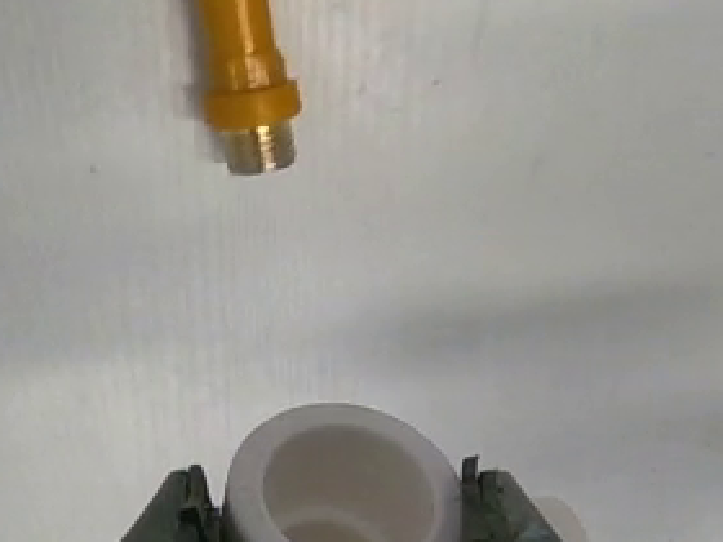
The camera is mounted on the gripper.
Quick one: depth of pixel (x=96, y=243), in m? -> About 0.296 m.
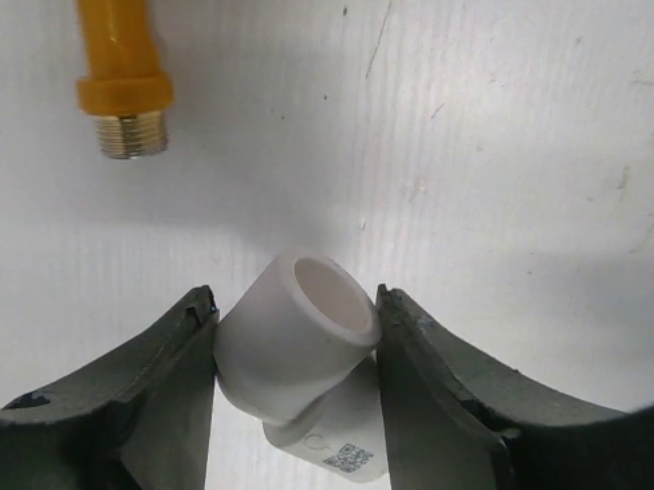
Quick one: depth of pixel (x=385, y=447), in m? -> About 0.138 m.
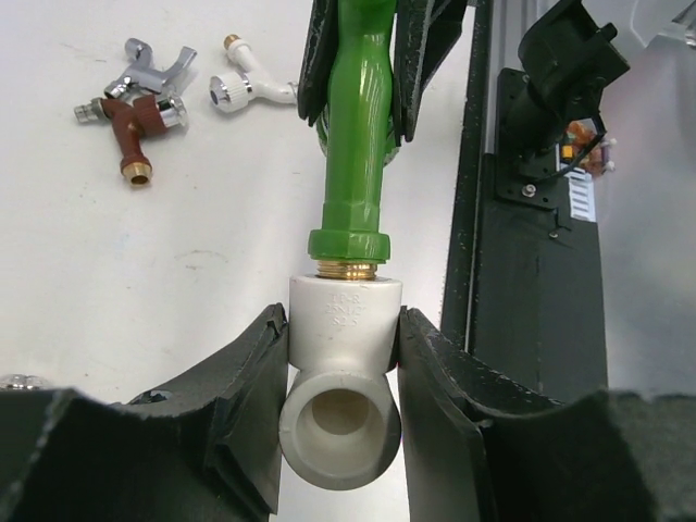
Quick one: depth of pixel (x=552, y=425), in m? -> About 0.042 m.
